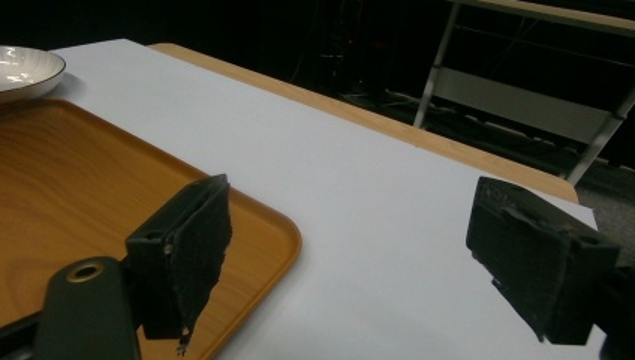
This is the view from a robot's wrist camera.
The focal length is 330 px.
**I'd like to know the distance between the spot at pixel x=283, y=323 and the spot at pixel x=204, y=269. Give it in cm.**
about 15.1 centimeters

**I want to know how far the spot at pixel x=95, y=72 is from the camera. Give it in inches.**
about 19.4 inches

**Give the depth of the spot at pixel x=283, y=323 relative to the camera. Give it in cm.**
about 21.1 centimeters

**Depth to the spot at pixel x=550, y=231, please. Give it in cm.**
about 6.8 centimeters

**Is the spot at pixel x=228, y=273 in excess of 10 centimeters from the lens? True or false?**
true

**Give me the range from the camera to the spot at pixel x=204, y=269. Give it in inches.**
about 3.1 inches

